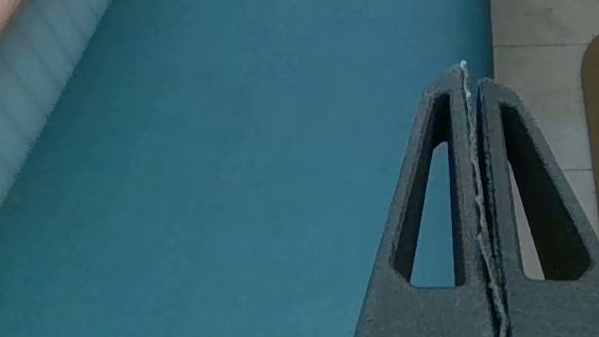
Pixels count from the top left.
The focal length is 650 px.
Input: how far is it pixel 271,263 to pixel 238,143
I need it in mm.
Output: Approx. 163 mm
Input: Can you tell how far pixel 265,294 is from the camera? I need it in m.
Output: Approx. 0.637 m
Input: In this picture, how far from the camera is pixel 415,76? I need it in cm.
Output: Approx. 75.6 cm
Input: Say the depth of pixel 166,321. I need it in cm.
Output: Approx. 64.9 cm
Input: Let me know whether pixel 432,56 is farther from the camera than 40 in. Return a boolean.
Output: False
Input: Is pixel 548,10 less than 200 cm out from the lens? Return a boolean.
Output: True
